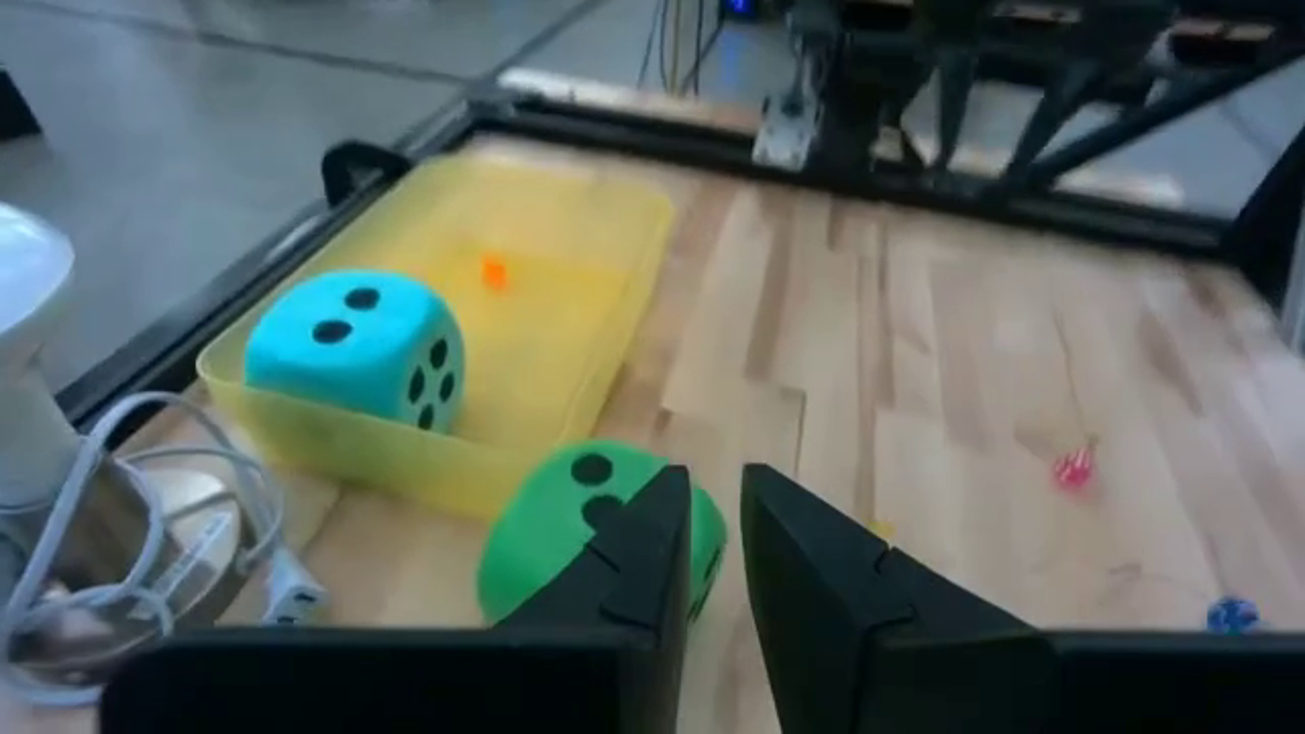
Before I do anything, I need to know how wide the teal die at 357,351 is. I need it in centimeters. Best guess: 9.9 cm.
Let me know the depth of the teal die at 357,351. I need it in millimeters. Close to 300 mm.
